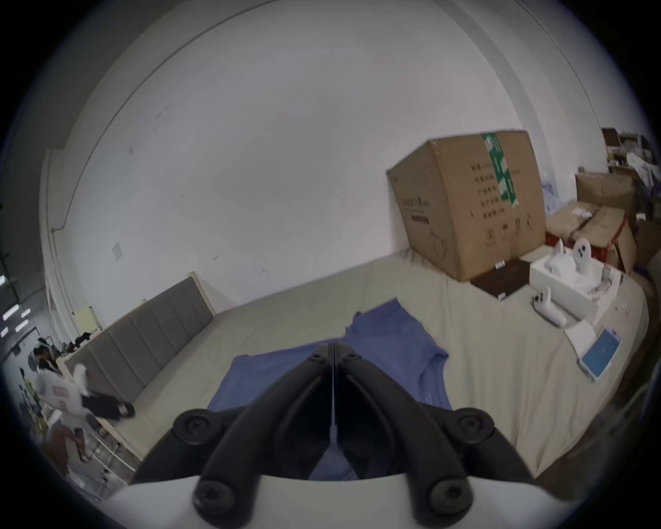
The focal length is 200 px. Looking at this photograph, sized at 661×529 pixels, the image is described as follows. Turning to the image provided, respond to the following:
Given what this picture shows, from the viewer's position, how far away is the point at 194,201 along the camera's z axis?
113.0cm

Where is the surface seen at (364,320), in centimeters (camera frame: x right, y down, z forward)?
(10.6, 17.6, 59.1)

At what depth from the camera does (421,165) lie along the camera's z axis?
1.942 feet

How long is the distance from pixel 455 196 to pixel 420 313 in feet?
1.244

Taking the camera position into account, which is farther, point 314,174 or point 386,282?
point 314,174

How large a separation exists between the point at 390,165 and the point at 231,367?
1.277 metres

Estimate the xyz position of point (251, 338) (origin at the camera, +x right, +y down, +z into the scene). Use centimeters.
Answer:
(-34.1, 31.9, 76.2)

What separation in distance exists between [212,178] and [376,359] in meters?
1.389

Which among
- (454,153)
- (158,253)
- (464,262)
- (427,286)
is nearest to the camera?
(454,153)

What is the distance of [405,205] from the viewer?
965 mm

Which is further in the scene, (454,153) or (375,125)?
(375,125)

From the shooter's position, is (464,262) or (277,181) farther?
(277,181)

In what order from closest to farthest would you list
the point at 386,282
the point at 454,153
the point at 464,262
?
the point at 454,153 → the point at 464,262 → the point at 386,282

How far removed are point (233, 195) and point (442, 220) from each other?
1.182m

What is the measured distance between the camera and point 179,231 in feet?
3.913

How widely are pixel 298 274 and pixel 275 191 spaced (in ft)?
1.783

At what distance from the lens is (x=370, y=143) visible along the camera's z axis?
3.288 ft

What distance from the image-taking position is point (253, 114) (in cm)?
96.2

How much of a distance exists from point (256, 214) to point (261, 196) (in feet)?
0.383

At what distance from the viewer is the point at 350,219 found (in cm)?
113.8

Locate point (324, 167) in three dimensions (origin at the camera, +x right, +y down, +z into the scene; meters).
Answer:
(-0.033, -0.568, 1.058)

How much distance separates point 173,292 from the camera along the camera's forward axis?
100.3cm

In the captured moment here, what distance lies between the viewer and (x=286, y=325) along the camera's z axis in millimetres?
768
